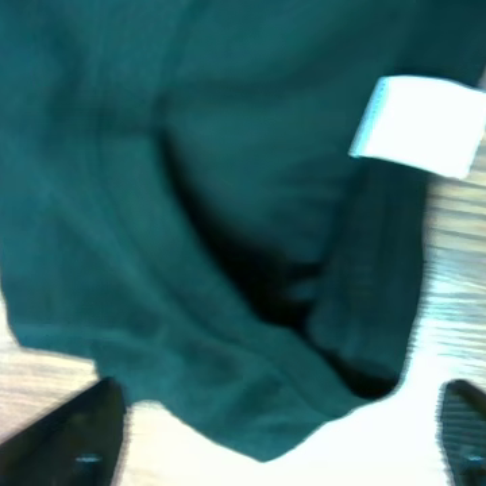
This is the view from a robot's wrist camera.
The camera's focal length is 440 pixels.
(1) What's the left-right separation from the fingertips to the black T-shirt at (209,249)?
1) left 34 mm 2) right 34 mm
Solution: 1) left 34 mm
(2) Robot self-check: advance 270 mm in gripper direction; still short of the black T-shirt?
1) No 2) Yes
Solution: 1) No
